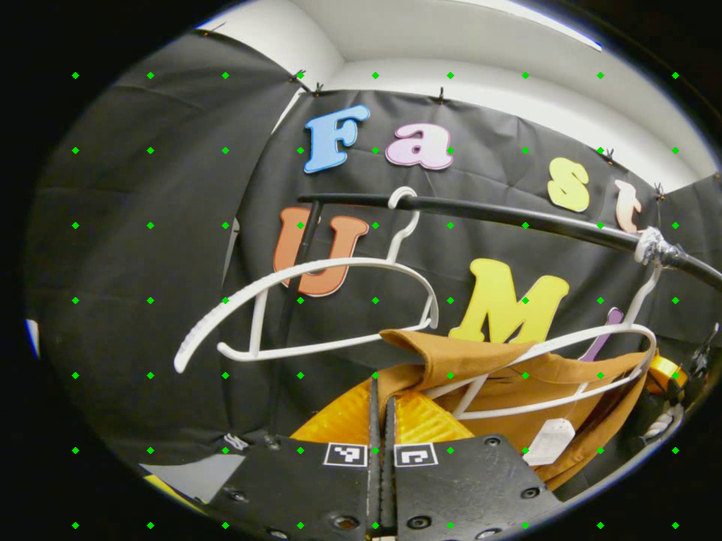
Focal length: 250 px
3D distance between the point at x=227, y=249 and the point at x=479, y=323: 82.4 centimeters
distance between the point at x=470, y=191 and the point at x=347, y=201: 50.1 centimeters
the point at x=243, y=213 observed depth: 78.1 centimeters
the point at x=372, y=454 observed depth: 6.2 centimeters
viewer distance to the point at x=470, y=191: 62.1 centimeters
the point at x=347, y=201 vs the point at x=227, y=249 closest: the point at x=347, y=201
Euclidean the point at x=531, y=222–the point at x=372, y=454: 18.8 centimeters
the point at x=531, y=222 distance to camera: 14.4 centimeters
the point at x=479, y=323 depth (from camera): 58.0 centimeters
